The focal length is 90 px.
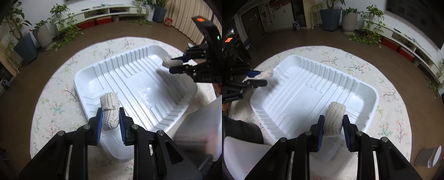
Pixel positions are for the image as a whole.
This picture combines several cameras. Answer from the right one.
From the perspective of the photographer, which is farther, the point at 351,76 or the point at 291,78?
the point at 291,78

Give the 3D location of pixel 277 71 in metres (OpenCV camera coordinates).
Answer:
(-0.170, -0.074, 0.213)

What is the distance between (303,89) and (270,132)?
12.6 centimetres

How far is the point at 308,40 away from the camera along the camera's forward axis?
49.22 inches

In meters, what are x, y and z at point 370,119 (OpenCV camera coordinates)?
(0.064, 0.041, 0.134)

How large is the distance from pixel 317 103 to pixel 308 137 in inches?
4.50

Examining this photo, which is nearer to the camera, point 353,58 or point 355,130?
point 355,130

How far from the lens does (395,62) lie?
971 mm

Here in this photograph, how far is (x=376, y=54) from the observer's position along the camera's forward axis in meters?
1.027

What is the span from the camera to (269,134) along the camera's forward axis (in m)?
0.117

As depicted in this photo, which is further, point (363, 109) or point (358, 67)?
point (358, 67)

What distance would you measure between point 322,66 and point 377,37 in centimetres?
144.0

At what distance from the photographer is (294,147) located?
0.062 m

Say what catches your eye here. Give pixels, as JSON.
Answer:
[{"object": "white container", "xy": [242, 155]}, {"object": "grey bin", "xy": [428, 157]}]

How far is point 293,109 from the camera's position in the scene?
17.5 cm

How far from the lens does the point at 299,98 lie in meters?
0.189

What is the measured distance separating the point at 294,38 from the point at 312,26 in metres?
0.675

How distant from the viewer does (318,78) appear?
0.215 m
